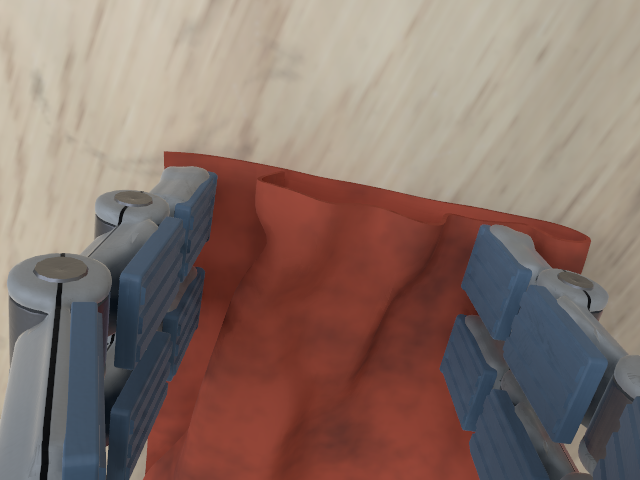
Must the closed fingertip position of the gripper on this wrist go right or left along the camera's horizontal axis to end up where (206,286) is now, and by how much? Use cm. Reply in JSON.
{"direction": "left", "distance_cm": 3.8}

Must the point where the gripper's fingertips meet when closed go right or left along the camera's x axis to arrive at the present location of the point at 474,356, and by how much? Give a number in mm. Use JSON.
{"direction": "right", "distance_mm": 35}

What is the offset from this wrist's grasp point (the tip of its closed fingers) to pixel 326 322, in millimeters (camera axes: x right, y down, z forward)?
(-3, 5, 10)

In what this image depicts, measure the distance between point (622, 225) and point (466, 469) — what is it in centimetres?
8.4

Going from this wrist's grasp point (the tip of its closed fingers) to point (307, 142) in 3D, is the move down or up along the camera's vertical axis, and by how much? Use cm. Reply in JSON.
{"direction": "up", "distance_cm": 4.3}

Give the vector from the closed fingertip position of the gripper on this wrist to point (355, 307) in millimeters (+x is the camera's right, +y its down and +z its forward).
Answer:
(5, 1, 6)

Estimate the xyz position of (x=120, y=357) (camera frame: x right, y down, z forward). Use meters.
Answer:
(-0.035, 0.020, 0.101)

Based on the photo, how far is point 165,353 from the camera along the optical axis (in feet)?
0.42

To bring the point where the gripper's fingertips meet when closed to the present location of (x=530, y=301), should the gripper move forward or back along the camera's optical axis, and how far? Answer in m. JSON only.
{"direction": "back", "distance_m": 0.026}

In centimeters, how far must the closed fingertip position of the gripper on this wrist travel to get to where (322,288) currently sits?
0.8

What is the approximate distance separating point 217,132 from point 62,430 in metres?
0.11

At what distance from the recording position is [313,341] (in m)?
0.16

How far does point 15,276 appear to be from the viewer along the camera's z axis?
0.09 metres

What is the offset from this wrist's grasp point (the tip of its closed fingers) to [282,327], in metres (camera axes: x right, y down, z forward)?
(-0.014, 0.006, 0.007)

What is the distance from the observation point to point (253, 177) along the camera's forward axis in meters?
0.16

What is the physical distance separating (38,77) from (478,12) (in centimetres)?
11.5

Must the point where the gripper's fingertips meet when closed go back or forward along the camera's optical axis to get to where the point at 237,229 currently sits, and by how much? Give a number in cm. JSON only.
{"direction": "forward", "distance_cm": 1.8}

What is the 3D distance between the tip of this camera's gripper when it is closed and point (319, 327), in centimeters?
1.4

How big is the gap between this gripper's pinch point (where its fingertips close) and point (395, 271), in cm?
1.7

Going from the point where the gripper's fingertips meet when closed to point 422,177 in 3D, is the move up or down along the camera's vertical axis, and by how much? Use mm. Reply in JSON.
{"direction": "up", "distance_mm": 34}
